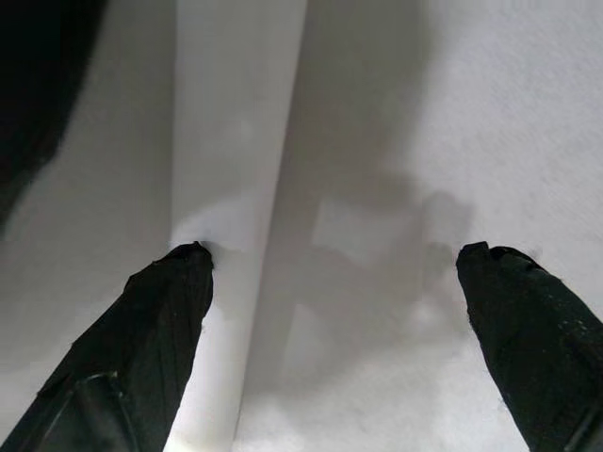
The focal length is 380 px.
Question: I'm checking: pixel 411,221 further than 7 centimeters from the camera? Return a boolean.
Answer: true

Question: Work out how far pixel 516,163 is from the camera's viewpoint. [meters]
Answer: About 0.123 meters from the camera.

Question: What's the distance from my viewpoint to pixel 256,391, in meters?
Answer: 0.179 meters from the camera.

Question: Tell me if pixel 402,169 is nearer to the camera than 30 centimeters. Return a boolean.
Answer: true

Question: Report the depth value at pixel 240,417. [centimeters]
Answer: Estimated at 18.7 centimeters.

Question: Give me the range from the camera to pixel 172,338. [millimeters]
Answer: Close to 74 millimeters.

